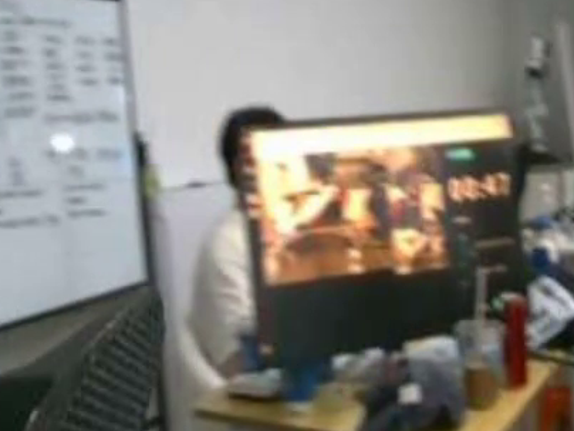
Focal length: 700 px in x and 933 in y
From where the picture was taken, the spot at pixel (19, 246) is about 2.49 metres away.
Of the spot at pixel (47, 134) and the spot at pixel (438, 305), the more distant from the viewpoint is the spot at pixel (47, 134).
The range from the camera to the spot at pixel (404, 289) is 1.42 metres.
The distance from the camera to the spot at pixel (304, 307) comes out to 1.40 metres.
